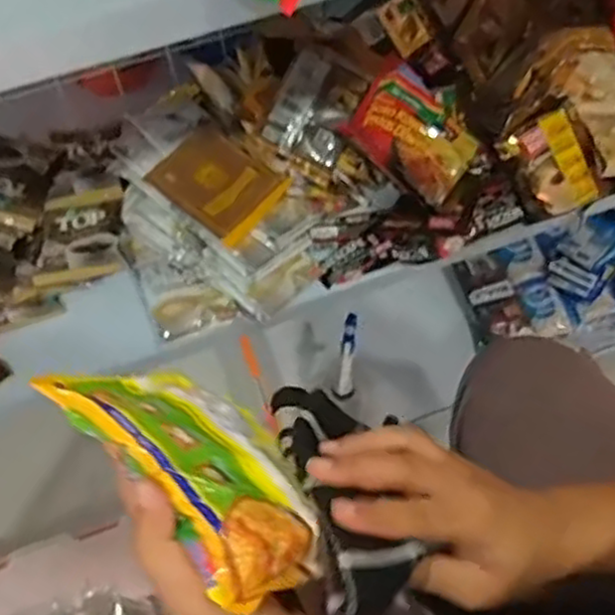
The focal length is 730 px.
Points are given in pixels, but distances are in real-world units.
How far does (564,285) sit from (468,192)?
45.5 centimetres

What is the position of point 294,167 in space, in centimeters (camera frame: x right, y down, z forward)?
(-1.3, -14.0, 73.1)

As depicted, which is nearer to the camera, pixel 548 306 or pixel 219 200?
pixel 219 200

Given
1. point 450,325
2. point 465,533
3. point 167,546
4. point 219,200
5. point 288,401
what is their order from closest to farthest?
1. point 167,546
2. point 465,533
3. point 288,401
4. point 219,200
5. point 450,325

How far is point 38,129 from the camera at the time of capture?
2.683 ft

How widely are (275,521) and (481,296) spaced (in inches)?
34.47

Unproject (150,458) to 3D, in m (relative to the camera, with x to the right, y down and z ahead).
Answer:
(-0.069, 0.067, 0.320)

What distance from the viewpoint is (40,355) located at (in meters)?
0.756

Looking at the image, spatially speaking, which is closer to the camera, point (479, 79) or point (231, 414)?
point (231, 414)

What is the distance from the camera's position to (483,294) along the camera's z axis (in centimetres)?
114.0

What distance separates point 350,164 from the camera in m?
0.747

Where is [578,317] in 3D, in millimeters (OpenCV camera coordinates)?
(427, 16, 1138)

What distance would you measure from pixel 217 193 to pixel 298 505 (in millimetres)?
443

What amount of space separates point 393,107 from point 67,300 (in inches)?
15.45

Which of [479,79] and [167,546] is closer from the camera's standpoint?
[167,546]

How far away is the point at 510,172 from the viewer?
0.777 m

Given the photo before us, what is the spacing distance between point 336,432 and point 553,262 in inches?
33.55

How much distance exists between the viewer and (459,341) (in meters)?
1.121

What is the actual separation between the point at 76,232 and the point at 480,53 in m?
0.470

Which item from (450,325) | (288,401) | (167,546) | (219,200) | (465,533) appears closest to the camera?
(167,546)

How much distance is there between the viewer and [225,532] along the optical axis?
30.2 cm

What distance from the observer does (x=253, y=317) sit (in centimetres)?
73.7

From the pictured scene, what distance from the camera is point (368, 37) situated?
2.517 ft
